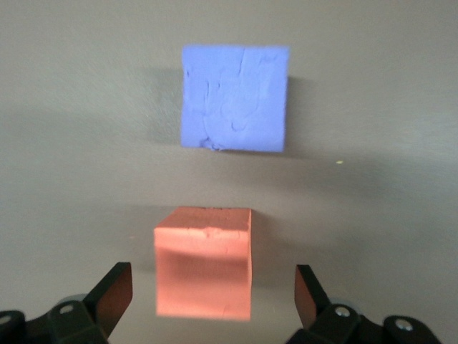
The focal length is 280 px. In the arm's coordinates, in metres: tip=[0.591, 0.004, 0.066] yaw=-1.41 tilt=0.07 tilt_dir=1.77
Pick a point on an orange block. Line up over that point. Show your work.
Orange block: pixel (204, 262)
Going straight down, the gripper lands at: (216, 272)
Error right in the picture ≈ -0.007 m
Error up in the picture ≈ 0.006 m
Picture right, in the arm's axes = (cos(yaw), sin(yaw)) = (cos(-1.41), sin(-1.41)) = (0.160, -0.987)
Picture up, in the arm's axes = (-sin(yaw), cos(yaw)) = (0.987, 0.160)
Move = error right * picture right + error up * picture up = -0.007 * (0.160, -0.987) + 0.006 * (0.987, 0.160) = (0.005, 0.008) m
Goal = tip + move = (0.591, 0.004) + (0.005, 0.008) = (0.596, 0.012) m
Distance to move = sqrt(0.005^2 + 0.008^2) = 0.009 m
Lined up already (within 0.02 m)? 0.009 < 0.02, so yes
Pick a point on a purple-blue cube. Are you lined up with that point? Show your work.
Purple-blue cube: pixel (235, 97)
Going straight down, the gripper lands at: (216, 272)
Error right in the picture ≈ 0.014 m
Error up in the picture ≈ 0.107 m
Picture right, in the arm's axes = (cos(yaw), sin(yaw)) = (cos(-1.41), sin(-1.41)) = (0.160, -0.987)
Picture up, in the arm's axes = (-sin(yaw), cos(yaw)) = (0.987, 0.160)
Move = error right * picture right + error up * picture up = 0.014 * (0.160, -0.987) + 0.107 * (0.987, 0.160) = (0.108, 0.003) m
Goal = tip + move = (0.591, 0.004) + (0.108, 0.003) = (0.699, 0.007) m
Distance to move = sqrt(0.108^2 + 0.003^2) = 0.108 m
Lined up (within 0.02 m)? 0.108 >= 0.02, so no
